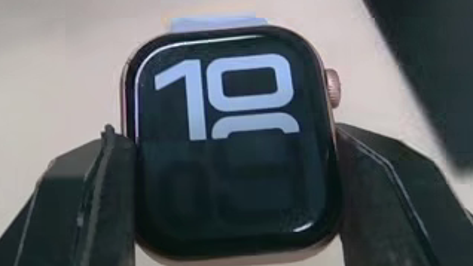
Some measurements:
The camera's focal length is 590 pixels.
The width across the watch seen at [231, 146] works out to 3.2 cm.
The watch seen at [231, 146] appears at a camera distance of 9.3 cm.
